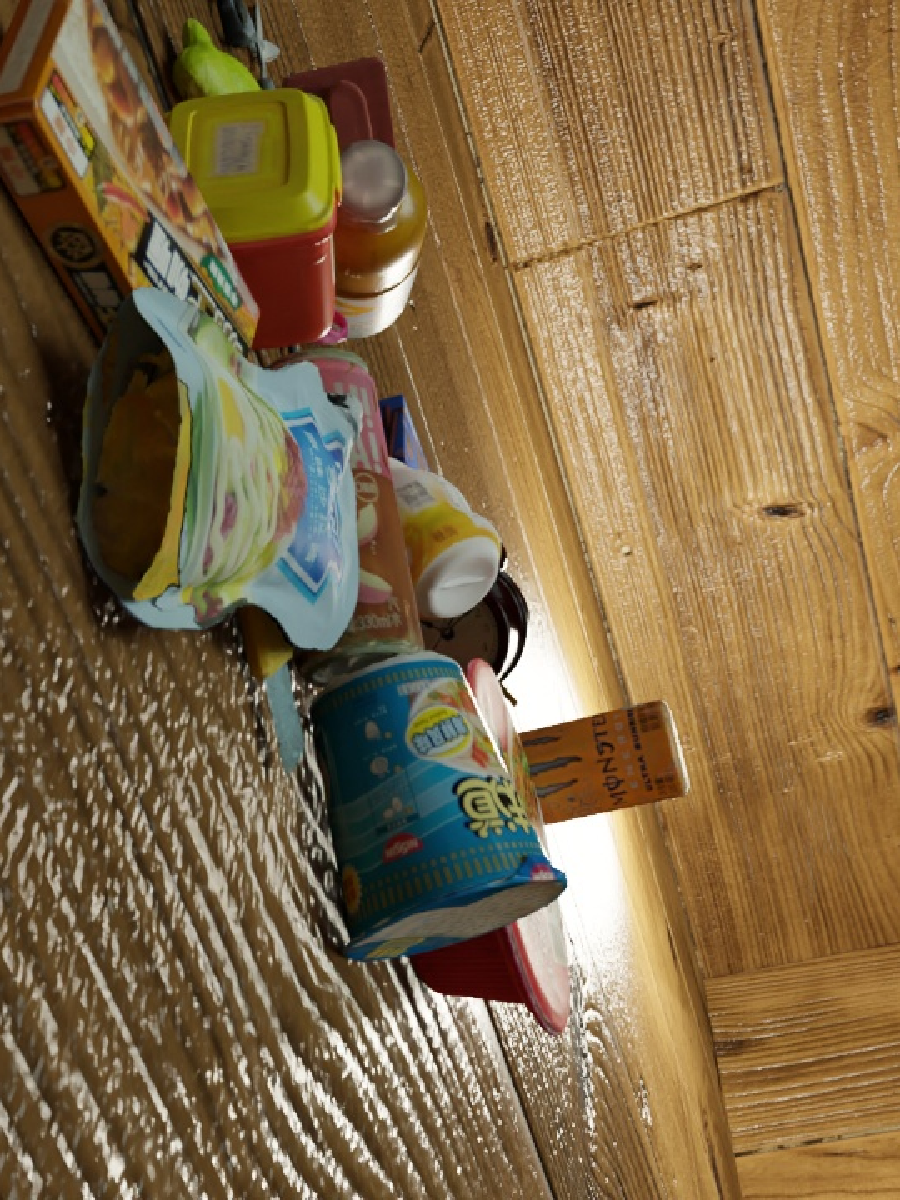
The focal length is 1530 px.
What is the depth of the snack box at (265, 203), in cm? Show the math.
Opposite edges: (223, 94), (319, 341)
Actual size: about 11.0 cm
Apparent size = sqrt((319 - 223)^2 + (341 - 94)^2) = 265 px
Distance from the camera = focal length * actual size / apparent size = 1530 * 11.0 / 265 = 63.5 cm
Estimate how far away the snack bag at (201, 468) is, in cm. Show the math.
Opposite edges: (164, 291), (164, 630)
Actual size: about 12.2 cm
Apparent size = 630 - 291 = 339 px
Distance from the camera = focal length * actual size / apparent size = 1530 * 12.2 / 339 = 55.1 cm
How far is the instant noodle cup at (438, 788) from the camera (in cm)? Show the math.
Opposite edges: (347, 678), (473, 938)
Actual size: about 12.4 cm
Apparent size = sqrt((473 - 347)^2 + (938 - 678)^2) = 289 px
Distance from the camera = focal length * actual size / apparent size = 1530 * 12.4 / 289 = 65.6 cm
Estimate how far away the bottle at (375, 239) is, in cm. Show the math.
Opposite edges: (382, 140), (365, 338)
Actual size: about 10.3 cm
Apparent size = sqrt((382 - 365)^2 + (338 - 140)^2) = 199 px
Distance from the camera = focal length * actual size / apparent size = 1530 * 10.3 / 199 = 79.2 cm
